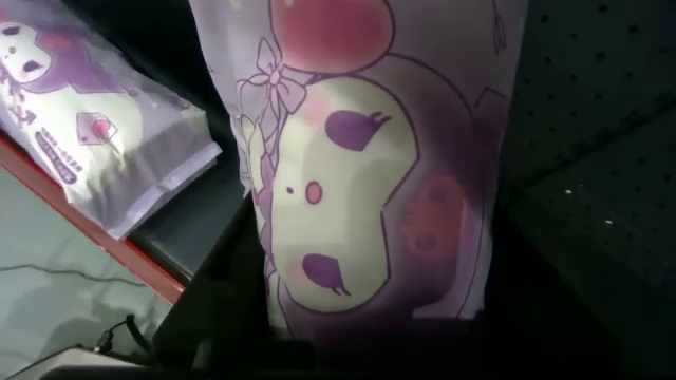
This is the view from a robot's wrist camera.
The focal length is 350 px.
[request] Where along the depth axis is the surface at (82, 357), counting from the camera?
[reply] 0.790 meters.
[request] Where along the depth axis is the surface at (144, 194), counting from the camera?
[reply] 0.247 meters.
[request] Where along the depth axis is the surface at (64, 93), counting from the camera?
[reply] 0.221 meters.
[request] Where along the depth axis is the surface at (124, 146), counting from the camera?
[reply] 0.220 meters.
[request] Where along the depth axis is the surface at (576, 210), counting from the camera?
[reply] 0.369 meters.
